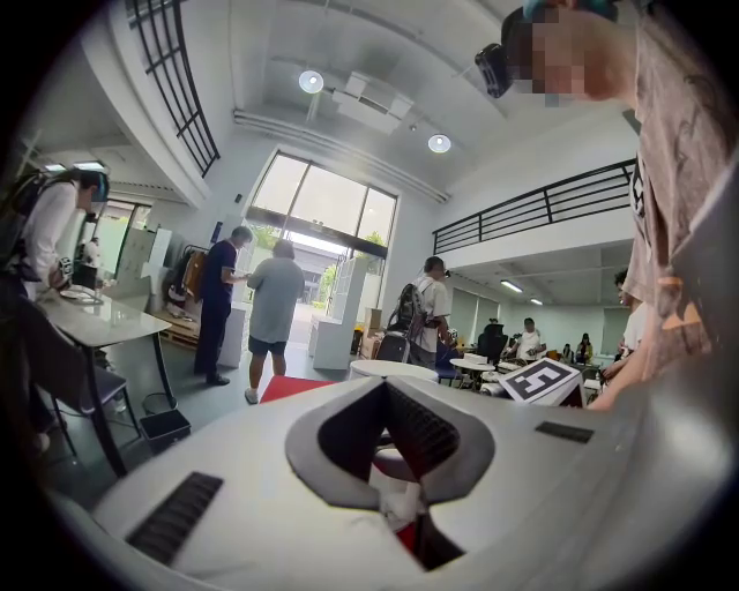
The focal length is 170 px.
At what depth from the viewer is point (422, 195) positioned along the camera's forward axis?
430.1 cm

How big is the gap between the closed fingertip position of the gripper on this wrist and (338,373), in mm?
2416

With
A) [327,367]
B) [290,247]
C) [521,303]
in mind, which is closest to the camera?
[290,247]

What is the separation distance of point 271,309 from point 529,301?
7.094m

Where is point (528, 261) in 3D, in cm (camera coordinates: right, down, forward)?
(283.6, -56.4, 263.2)

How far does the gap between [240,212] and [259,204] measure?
21.73 inches

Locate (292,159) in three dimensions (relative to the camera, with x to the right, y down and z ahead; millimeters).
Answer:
(-1927, -3026, 3198)

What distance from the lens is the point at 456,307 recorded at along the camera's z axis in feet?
16.465

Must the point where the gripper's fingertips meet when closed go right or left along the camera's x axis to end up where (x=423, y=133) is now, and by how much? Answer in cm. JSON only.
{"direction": "right", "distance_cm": 104.8}

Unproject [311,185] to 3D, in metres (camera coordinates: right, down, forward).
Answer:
(-1.463, -2.377, 3.398)

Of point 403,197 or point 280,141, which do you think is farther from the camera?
point 403,197

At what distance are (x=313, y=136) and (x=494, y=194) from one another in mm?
3898

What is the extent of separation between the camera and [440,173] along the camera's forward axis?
166.78 inches

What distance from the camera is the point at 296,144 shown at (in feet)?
9.472

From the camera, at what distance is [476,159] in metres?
3.349

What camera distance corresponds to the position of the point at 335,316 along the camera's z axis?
2.764 meters

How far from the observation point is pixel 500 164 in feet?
9.004

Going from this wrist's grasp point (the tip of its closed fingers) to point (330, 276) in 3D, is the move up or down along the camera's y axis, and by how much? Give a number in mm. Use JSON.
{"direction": "up", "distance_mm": 382}

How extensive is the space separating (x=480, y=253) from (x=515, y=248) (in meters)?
0.693

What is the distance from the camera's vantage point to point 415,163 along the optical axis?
3.940 meters

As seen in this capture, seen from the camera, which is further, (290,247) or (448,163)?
(448,163)

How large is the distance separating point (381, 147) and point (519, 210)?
3.334 metres

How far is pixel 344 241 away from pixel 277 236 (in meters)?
1.400

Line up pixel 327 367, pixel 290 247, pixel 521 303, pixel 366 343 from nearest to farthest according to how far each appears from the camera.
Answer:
pixel 290 247 → pixel 327 367 → pixel 366 343 → pixel 521 303

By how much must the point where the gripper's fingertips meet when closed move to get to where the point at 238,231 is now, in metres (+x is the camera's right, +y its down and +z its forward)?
(-1.420, -0.668, 1.340)

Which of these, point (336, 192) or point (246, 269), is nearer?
point (246, 269)

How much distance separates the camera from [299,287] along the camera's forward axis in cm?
154.2
